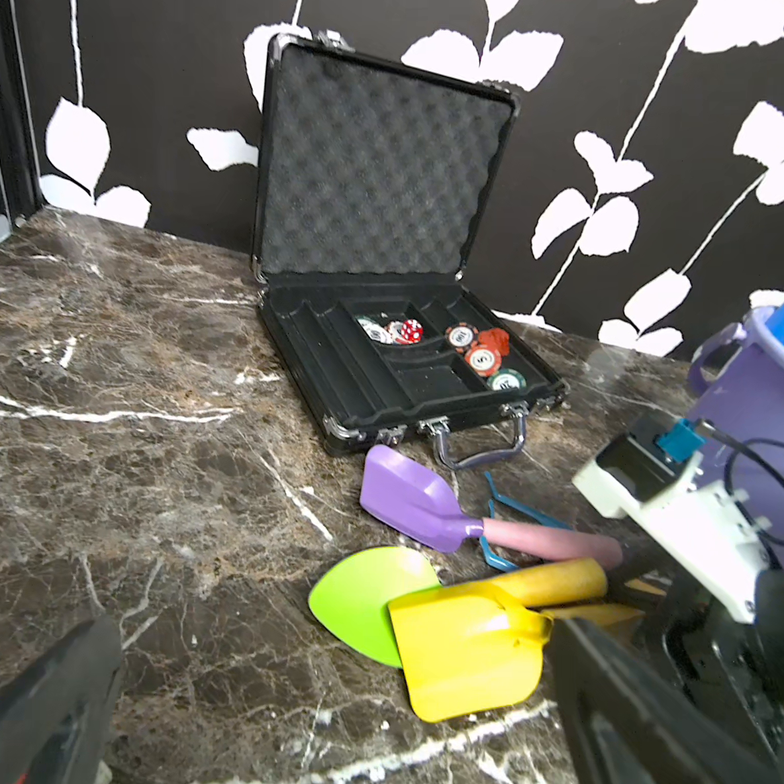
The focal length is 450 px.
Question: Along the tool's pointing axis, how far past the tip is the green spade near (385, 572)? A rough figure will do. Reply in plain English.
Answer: In the gripper's forward direction, the gap from the tips to the green spade near (385, 572) measures 15 cm.

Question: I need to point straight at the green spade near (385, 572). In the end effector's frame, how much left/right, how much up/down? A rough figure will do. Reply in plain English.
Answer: To center the green spade near (385, 572) on the tool axis, the gripper moves 4 cm to the right and 15 cm down.

